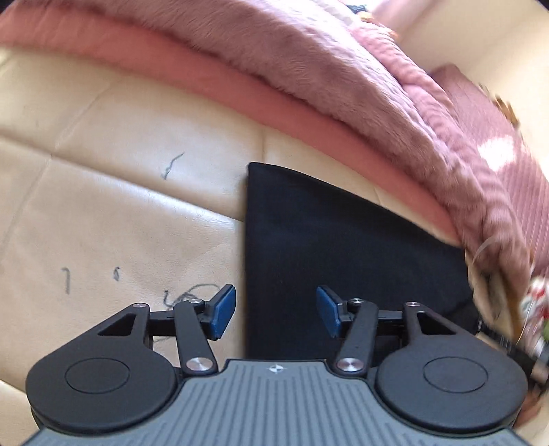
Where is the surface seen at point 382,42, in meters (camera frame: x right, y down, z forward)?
(0.681, -1.179, 1.187)

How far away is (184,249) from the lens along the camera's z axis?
171 mm

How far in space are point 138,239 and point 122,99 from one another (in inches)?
6.18

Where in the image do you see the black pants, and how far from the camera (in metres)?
[343, 247], 0.229 metres

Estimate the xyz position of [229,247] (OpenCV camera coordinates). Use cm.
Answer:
(-3.4, 1.4, 19.1)

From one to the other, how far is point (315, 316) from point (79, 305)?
6.39 inches

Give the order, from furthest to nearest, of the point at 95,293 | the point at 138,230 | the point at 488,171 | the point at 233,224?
the point at 488,171, the point at 233,224, the point at 138,230, the point at 95,293

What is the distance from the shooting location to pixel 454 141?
69.3cm

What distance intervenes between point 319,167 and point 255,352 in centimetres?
23.4

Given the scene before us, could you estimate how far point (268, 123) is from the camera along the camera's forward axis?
11.98 inches

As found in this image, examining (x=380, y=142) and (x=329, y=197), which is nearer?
(x=329, y=197)

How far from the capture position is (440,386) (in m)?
0.045

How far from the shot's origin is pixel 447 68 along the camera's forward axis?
1.636 meters

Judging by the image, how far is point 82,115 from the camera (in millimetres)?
167

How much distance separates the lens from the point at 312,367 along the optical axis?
6.0cm

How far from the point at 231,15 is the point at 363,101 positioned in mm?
250

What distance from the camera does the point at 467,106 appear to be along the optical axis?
141.3 cm

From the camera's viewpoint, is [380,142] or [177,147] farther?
[380,142]

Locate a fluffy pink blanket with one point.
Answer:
(309, 51)
